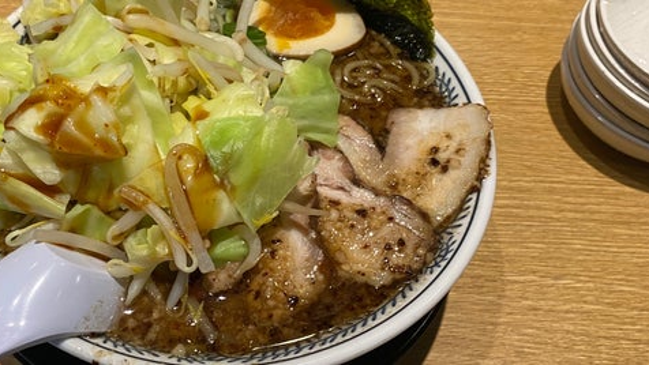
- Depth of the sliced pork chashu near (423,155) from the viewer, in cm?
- 41.6 cm
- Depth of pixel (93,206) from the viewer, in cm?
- 38.0 cm
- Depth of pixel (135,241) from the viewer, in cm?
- 37.4 cm
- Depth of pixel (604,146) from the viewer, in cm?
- 50.5 cm
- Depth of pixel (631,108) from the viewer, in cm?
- 47.2 cm
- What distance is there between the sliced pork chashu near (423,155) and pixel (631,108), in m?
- 0.125 m
